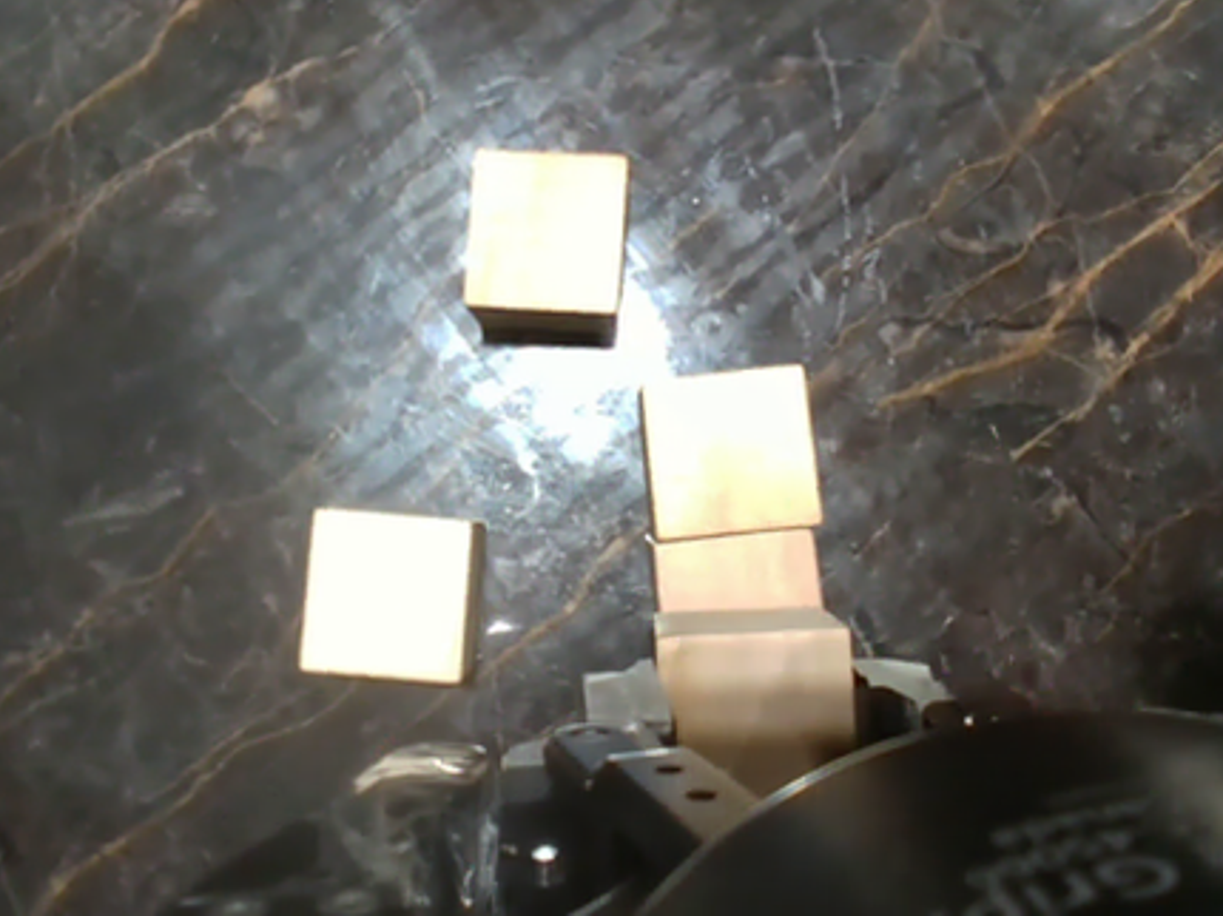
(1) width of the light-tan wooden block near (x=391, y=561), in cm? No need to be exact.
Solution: 3 centimeters
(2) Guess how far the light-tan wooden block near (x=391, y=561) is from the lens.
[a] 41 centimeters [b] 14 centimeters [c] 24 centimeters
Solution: c
